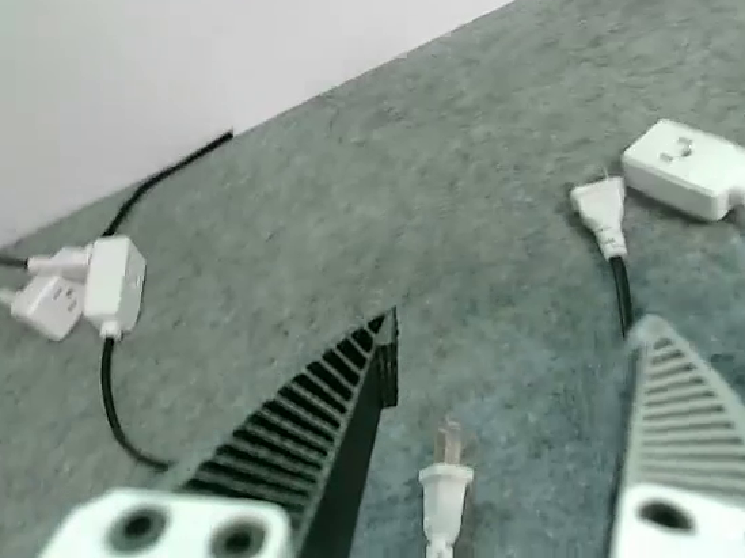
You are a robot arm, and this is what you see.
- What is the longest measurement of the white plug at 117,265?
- 5.8 cm
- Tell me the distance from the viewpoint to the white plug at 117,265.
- 34.1 cm
